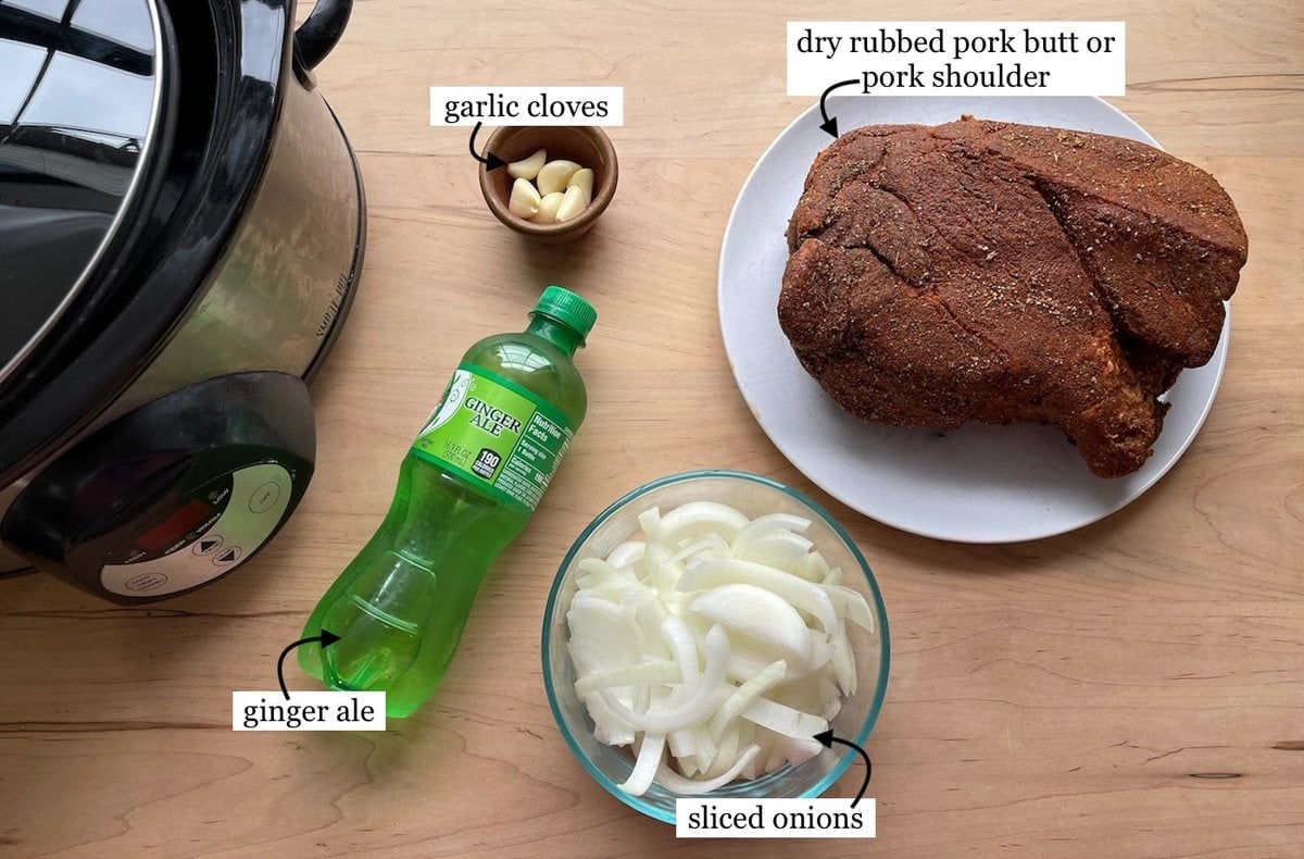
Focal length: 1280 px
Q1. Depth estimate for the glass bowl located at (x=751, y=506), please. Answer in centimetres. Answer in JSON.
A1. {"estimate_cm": 66.4}

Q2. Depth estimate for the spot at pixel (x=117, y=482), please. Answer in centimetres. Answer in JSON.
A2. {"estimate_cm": 53.6}

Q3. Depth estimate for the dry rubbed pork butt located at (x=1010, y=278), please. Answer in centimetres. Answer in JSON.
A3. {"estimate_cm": 61.0}

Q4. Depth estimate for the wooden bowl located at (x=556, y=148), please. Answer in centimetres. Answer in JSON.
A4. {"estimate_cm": 68.4}

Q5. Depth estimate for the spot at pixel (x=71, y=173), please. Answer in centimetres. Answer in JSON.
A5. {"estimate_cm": 49.1}

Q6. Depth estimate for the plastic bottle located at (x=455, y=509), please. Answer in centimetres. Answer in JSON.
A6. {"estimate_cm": 65.6}

